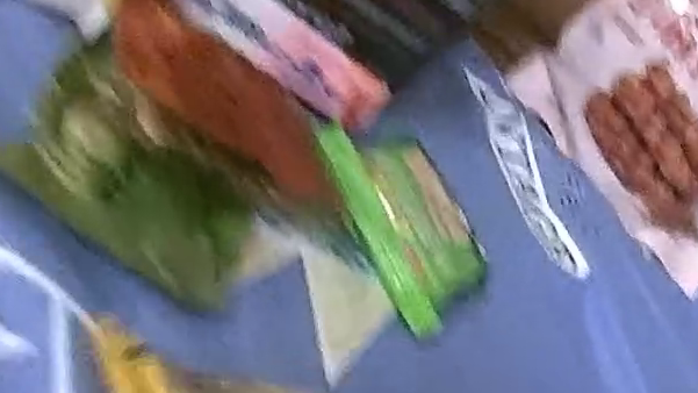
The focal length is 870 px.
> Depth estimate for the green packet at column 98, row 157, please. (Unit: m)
0.200 metres
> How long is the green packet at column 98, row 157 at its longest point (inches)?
2.7 inches
